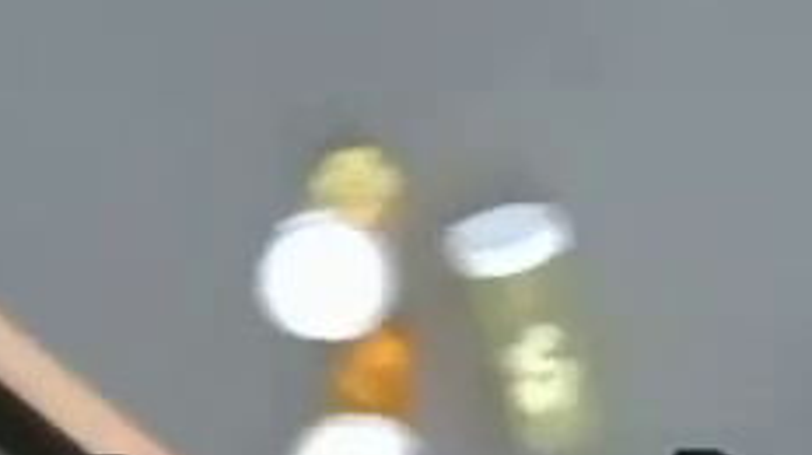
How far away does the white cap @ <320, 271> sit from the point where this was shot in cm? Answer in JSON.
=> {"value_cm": 23.4}
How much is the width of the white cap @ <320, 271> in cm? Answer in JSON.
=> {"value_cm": 2.7}
